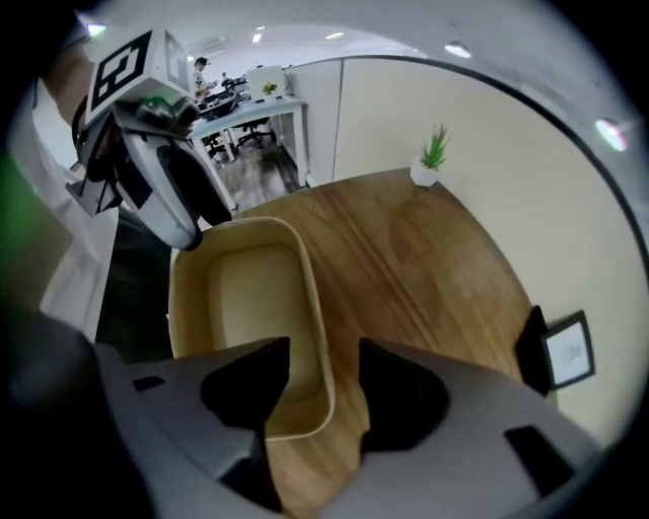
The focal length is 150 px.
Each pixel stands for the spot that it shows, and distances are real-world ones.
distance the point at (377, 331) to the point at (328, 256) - 4.4 inches
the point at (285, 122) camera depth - 51.7 inches
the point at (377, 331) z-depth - 6.4 inches
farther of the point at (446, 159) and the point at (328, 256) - the point at (446, 159)
